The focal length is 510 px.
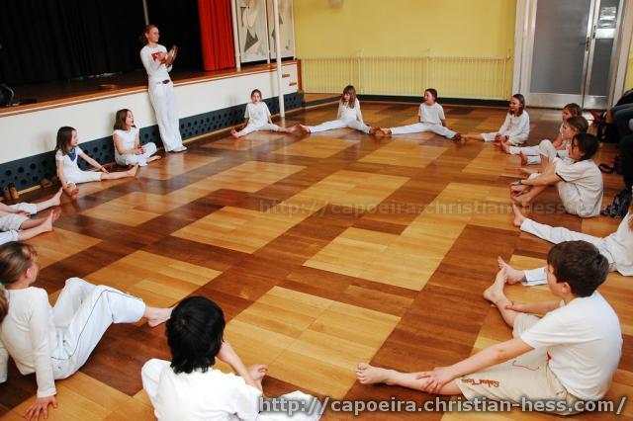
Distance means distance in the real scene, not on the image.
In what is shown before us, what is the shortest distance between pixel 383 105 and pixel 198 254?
20.2ft

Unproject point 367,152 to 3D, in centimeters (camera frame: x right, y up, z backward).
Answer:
(56, 64, -564)

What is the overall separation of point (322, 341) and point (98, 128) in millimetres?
4239

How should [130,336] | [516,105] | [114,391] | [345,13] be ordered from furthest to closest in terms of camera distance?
[345,13] > [516,105] > [130,336] > [114,391]

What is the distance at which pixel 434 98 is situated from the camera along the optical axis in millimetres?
6234

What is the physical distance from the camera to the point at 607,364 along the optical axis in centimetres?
171

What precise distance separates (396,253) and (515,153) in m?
2.75

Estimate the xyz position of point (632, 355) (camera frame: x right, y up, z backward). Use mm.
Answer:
(1341, -615, -2158)

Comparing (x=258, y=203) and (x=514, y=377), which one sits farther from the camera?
(x=258, y=203)

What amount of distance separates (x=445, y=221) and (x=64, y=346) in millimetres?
2553

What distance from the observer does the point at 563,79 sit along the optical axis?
771 centimetres

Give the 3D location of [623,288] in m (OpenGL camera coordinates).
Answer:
(1.63, -0.41, -2.70)

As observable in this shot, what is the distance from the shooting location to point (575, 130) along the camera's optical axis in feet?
13.0

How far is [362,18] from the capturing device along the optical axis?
348 inches

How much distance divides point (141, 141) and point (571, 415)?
17.7 feet

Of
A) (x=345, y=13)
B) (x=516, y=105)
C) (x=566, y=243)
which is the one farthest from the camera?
(x=345, y=13)

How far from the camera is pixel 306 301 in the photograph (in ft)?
8.86

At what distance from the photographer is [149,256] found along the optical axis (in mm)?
3342

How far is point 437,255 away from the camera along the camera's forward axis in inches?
124

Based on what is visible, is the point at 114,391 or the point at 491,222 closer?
the point at 114,391

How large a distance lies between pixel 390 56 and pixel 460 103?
1.45 meters

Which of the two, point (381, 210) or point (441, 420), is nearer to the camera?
point (441, 420)

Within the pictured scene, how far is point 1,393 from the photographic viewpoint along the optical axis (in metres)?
2.15
